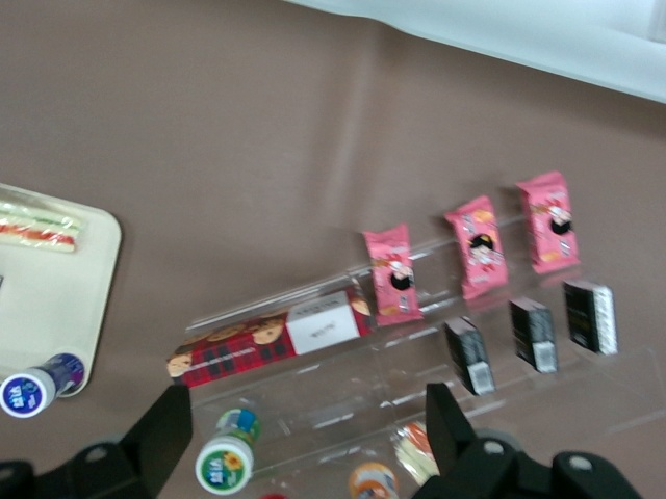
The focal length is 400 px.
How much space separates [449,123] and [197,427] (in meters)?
0.56

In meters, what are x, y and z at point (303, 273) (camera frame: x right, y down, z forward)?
(-0.048, 0.033, 0.562)

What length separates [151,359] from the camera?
563 mm

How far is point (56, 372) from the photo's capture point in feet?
1.67

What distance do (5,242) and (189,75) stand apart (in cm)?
34.1

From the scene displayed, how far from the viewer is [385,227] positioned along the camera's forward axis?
562 mm

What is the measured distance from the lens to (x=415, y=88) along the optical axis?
0.55 metres

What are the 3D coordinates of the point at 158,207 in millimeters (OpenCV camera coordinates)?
(-247, -59, 551)

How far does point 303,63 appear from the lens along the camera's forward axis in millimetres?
546

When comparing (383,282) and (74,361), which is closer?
(383,282)

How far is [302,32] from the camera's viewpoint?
54.4 centimetres

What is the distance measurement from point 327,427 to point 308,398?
0.05 metres

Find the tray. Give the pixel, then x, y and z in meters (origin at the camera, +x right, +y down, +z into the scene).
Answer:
(43, 303), at (-0.409, 0.074, 0.551)

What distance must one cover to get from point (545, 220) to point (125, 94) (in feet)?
1.91

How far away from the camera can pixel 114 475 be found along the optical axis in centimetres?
8.7

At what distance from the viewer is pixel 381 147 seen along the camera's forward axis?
0.56 meters

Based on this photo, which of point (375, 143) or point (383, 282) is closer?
point (383, 282)
